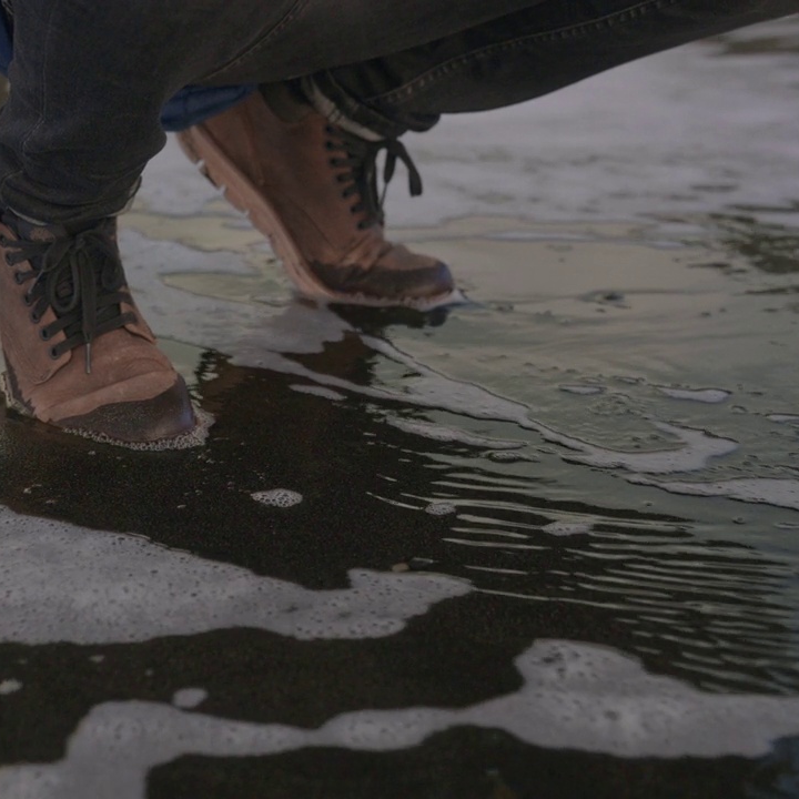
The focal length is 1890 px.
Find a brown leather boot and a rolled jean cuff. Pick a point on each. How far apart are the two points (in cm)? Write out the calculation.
Brown leather boot: at (317, 202), depth ≈ 156.6 cm
Rolled jean cuff: at (41, 198), depth ≈ 127.9 cm
Gap across the image ≈ 19.4 cm
Depth gap = 156.6 − 127.9 = 28.7 cm
Distance = √(gap across the image² + depth gap²) = √(19.4² + 28.7²) = 34.6 cm
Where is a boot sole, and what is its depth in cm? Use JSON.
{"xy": [276, 229], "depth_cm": 158.5}
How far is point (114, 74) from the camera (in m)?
1.164
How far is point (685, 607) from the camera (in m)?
1.107
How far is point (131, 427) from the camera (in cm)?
129.7
